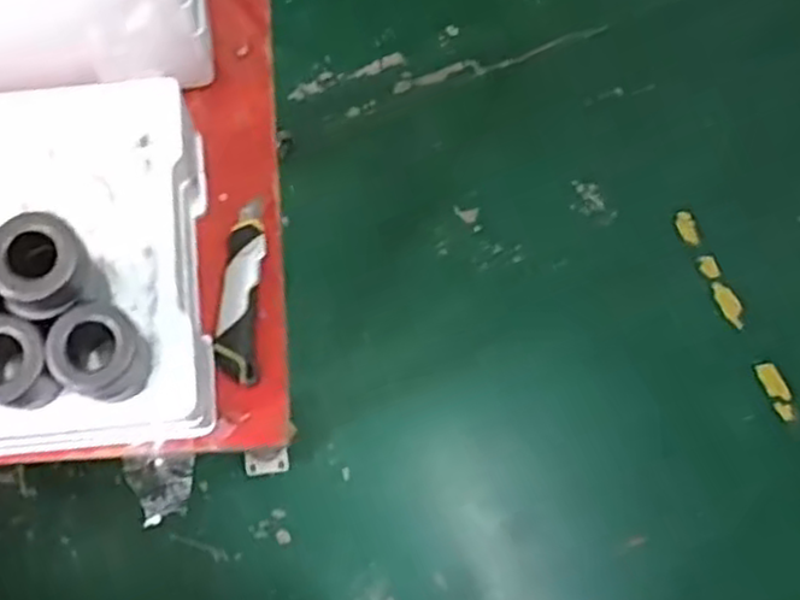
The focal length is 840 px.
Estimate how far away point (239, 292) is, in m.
0.755
